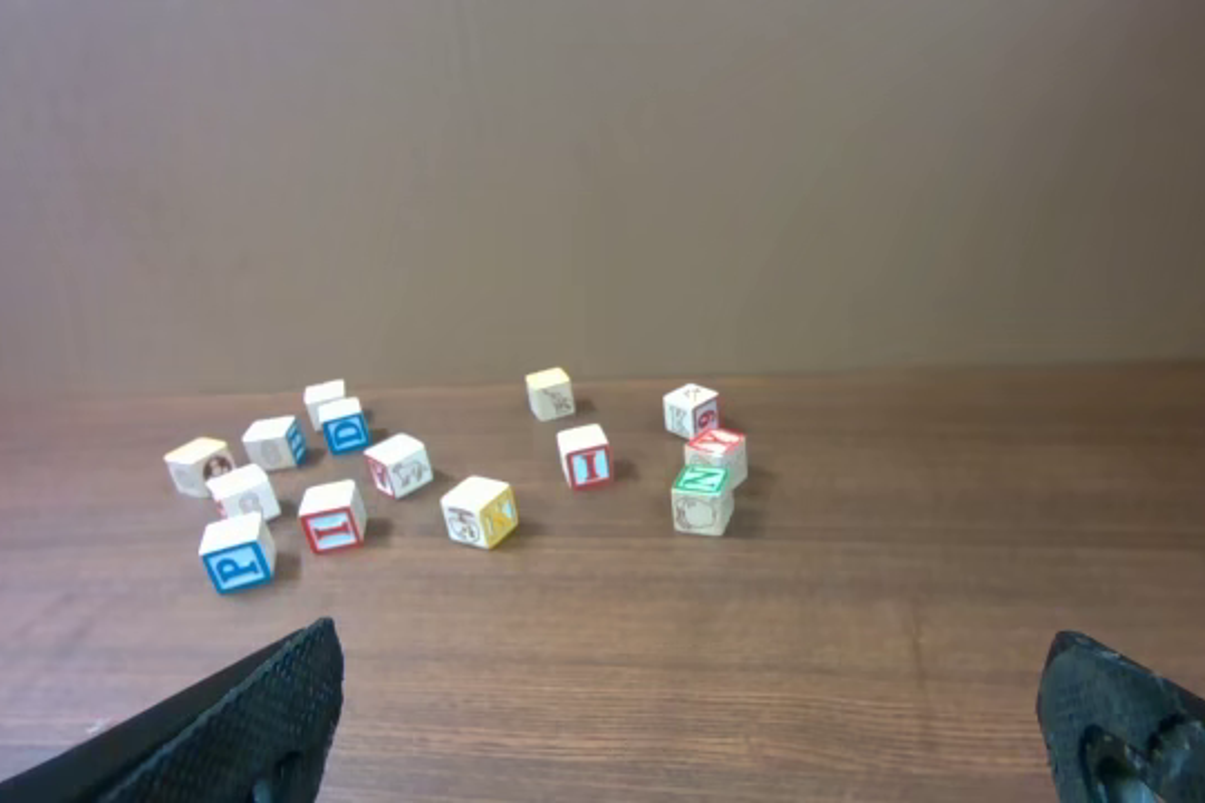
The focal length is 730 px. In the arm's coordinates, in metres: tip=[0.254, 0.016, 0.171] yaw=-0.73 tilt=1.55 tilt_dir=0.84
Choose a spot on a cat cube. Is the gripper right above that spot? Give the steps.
Cat cube: at (329, 511)
Going straight down, the gripper lands: below the picture
Error right in the picture ≈ -0.228 m
Error up in the picture ≈ 0.287 m
Picture right, in the arm's axes = (cos(yaw), sin(yaw)) = (cos(-0.73), sin(-0.73)) = (0.745, -0.667)
Picture up, in the arm's axes = (-sin(yaw), cos(yaw)) = (0.667, 0.745)
Move = error right * picture right + error up * picture up = -0.228 * (0.745, -0.667) + 0.287 * (0.667, 0.745) = (0.022, 0.366) m
Target = tip + move = (0.254, 0.016) + (0.022, 0.366) = (0.276, 0.382) m
Length of the move = sqrt(0.022^2 + 0.366^2) = 0.367 m
Lined up (within 0.02 m)? 0.367 >= 0.02, so no
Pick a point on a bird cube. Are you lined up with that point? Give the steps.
Bird cube: at (478, 505)
Going straight down, the gripper lands: below the picture
Error right in the picture ≈ -0.136 m
Error up in the picture ≈ 0.282 m
Picture right, in the arm's axes = (cos(yaw), sin(yaw)) = (cos(-0.73), sin(-0.73)) = (0.745, -0.667)
Picture up, in the arm's axes = (-sin(yaw), cos(yaw)) = (0.667, 0.745)
Move = error right * picture right + error up * picture up = -0.136 * (0.745, -0.667) + 0.282 * (0.667, 0.745) = (0.087, 0.301) m
Target = tip + move = (0.254, 0.016) + (0.087, 0.301) = (0.341, 0.317) m
Length of the move = sqrt(0.087^2 + 0.301^2) = 0.313 m
Lined up (within 0.02 m)? 0.313 >= 0.02, so no
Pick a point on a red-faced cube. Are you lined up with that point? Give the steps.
Red-faced cube: at (587, 460)
Going straight down, the gripper lands: below the picture
Error right in the picture ≈ -0.081 m
Error up in the picture ≈ 0.342 m
Picture right, in the arm's axes = (cos(yaw), sin(yaw)) = (cos(-0.73), sin(-0.73)) = (0.745, -0.667)
Picture up, in the arm's axes = (-sin(yaw), cos(yaw)) = (0.667, 0.745)
Move = error right * picture right + error up * picture up = -0.081 * (0.745, -0.667) + 0.342 * (0.667, 0.745) = (0.168, 0.309) m
Target = tip + move = (0.254, 0.016) + (0.168, 0.309) = (0.422, 0.325) m
Length of the move = sqrt(0.168^2 + 0.309^2) = 0.352 m
Lined up (within 0.02 m)? 0.352 >= 0.02, so no
